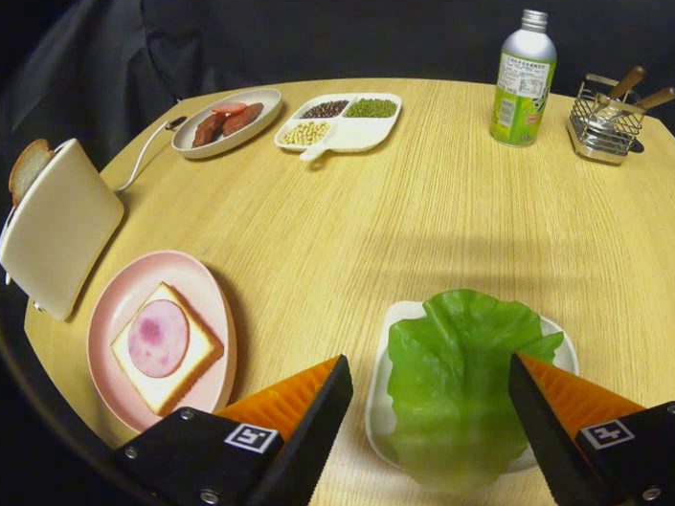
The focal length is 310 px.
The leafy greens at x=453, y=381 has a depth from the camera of 134 millimetres.
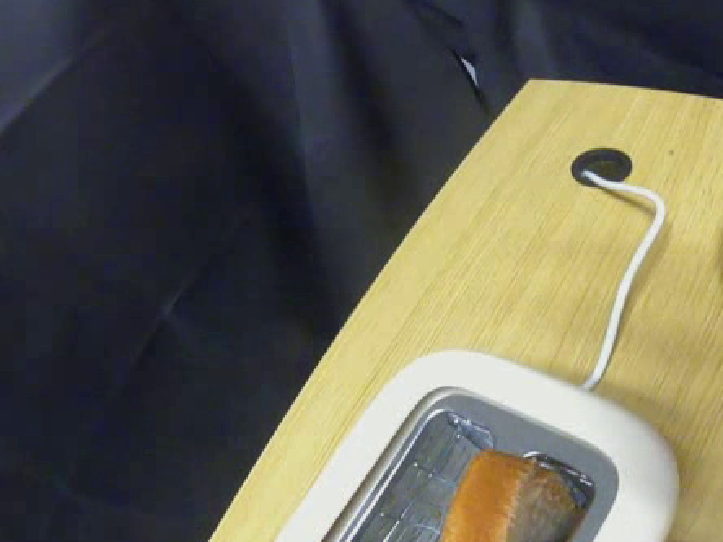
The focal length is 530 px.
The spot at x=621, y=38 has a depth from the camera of 658 millimetres.
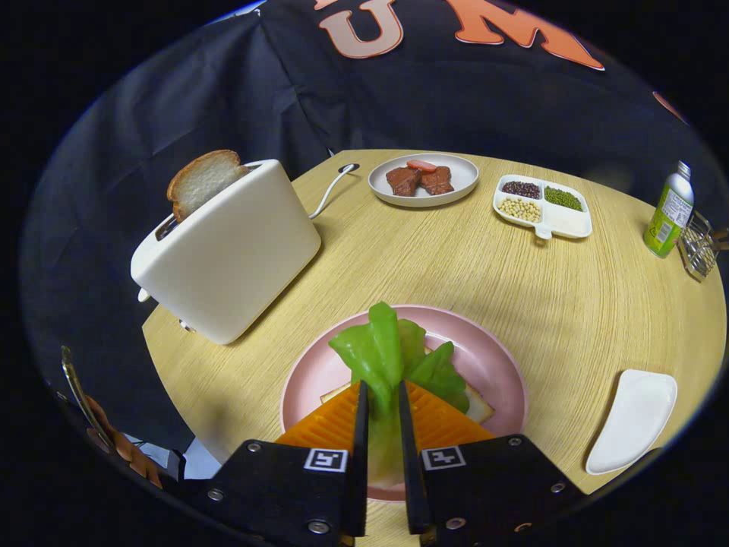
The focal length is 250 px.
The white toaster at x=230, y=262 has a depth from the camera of 240 millimetres.
